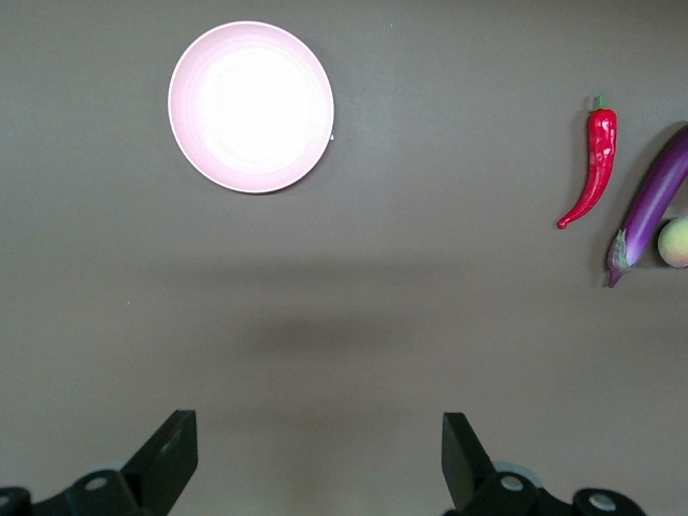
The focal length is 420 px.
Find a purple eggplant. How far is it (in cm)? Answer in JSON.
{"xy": [668, 174], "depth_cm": 54.0}
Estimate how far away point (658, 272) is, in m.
0.594
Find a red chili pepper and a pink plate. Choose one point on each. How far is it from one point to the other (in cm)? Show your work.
Red chili pepper: pixel (603, 118), depth ≈ 52.3 cm
Pink plate: pixel (252, 104), depth ≈ 51.3 cm
Offset across the image ≈ 44.2 cm
Depth offset = 52.3 - 51.3 = 1.0 cm
Total distance = sqrt(offset across the image^2 + depth offset^2) = sqrt(44.2^2 + 1.0^2) = 44.2 cm
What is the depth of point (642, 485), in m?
0.662
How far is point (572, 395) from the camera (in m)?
0.624
